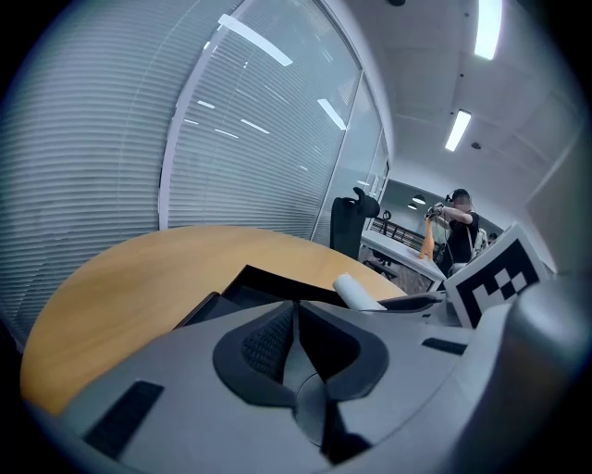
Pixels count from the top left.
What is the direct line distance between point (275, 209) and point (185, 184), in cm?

49.5 centimeters

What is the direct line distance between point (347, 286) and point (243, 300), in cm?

19.5 centimeters

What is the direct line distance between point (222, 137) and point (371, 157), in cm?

206.0 centimeters

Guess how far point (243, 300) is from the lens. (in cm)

25.1 centimeters

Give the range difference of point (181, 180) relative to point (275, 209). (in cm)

-41.9 centimeters

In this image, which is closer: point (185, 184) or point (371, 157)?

point (185, 184)

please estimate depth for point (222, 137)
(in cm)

44.4 centimeters

